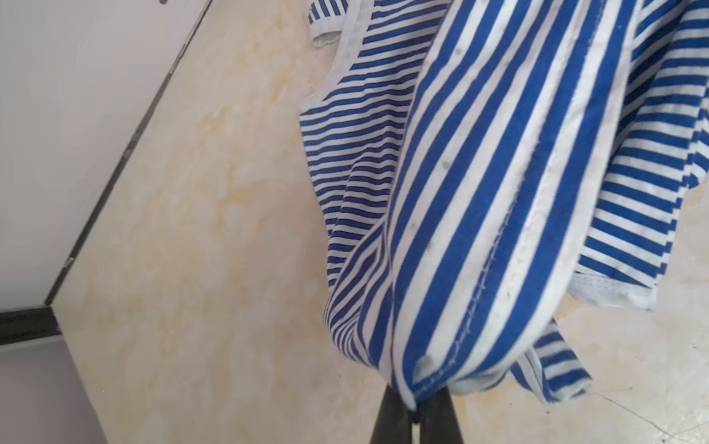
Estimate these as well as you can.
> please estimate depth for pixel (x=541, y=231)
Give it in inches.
3.0 in
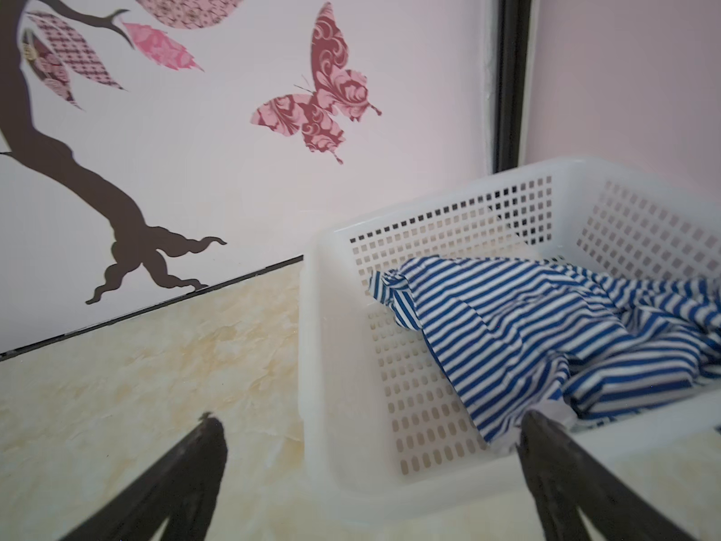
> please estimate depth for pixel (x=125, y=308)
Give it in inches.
21.7 in
